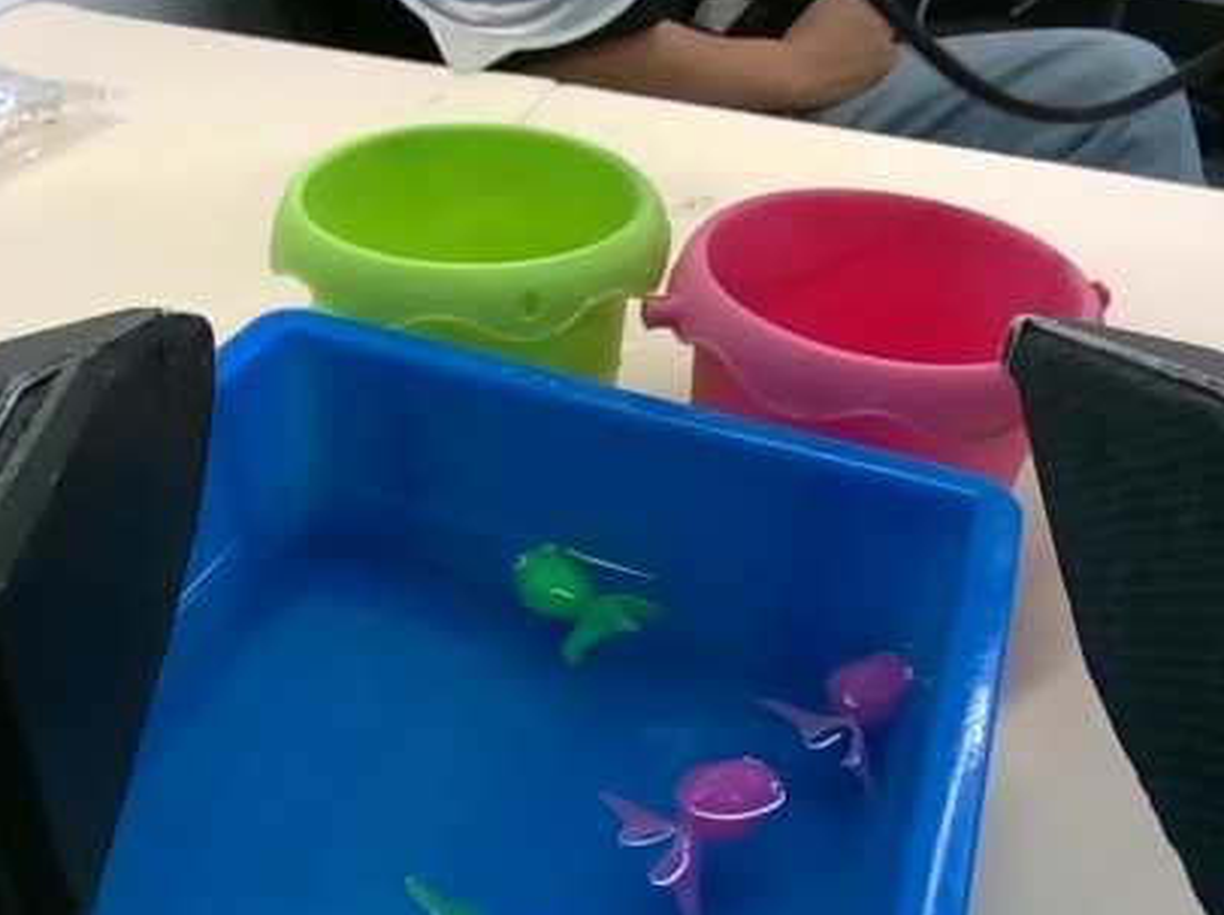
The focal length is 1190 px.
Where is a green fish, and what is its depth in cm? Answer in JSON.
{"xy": [554, 581], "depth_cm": 30.9}
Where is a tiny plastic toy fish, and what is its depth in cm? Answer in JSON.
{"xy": [868, 687], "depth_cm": 27.3}
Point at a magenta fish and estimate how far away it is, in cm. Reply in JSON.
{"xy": [726, 798], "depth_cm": 26.1}
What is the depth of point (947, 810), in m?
0.182
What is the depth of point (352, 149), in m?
0.359
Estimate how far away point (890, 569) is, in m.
0.271
